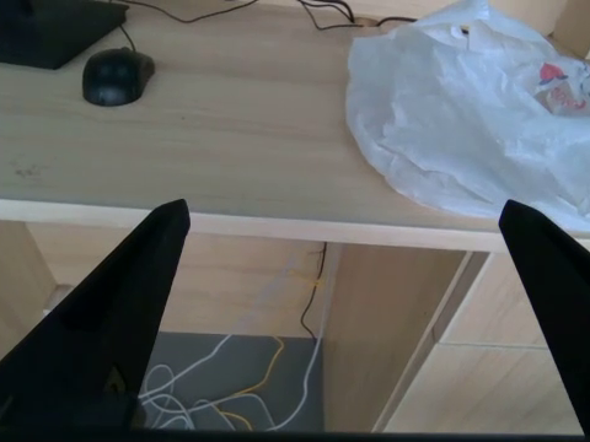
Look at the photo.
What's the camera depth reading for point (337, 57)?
That's 493mm.
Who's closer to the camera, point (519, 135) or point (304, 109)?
Point (519, 135) is the nearer one.
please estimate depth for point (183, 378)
Approximately 1103mm.
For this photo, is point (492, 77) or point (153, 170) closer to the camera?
Pretty sure it's point (492, 77).
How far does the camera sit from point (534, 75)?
Around 418mm.
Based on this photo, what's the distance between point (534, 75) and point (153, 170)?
397mm
